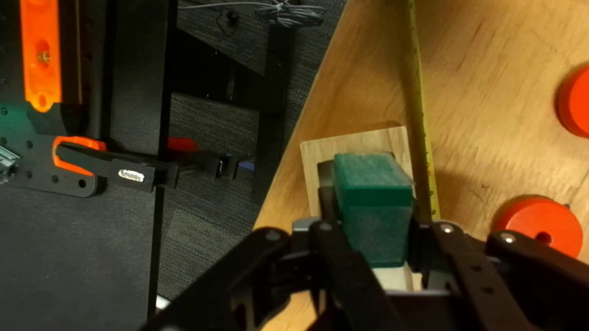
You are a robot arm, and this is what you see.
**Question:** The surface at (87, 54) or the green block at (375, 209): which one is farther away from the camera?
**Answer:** the surface at (87, 54)

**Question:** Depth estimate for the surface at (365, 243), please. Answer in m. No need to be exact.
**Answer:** 0.15 m

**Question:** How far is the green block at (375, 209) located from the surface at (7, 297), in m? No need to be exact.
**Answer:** 0.38 m

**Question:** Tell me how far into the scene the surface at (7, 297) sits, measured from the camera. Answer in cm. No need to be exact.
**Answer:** 35 cm

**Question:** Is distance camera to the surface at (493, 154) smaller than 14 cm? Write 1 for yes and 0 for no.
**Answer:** 0

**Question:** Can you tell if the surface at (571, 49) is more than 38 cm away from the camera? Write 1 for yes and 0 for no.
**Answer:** 0

